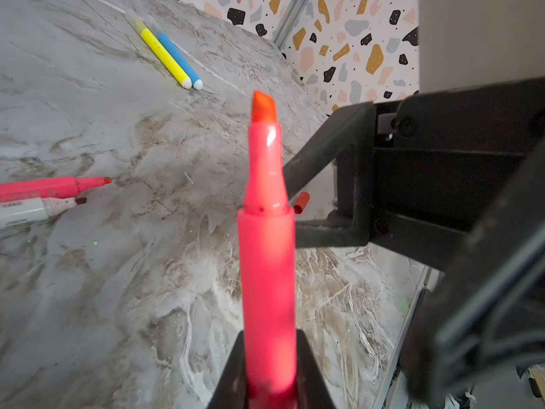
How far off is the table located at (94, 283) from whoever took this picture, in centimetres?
Roughly 16.7 centimetres.
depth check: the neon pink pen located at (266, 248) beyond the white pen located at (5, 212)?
No
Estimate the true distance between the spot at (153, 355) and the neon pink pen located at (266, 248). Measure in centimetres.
Just about 16.6 centimetres.
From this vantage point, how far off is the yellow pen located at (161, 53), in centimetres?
34.6 centimetres.
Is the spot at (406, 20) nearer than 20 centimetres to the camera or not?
No
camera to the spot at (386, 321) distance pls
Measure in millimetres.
Close to 331 millimetres.
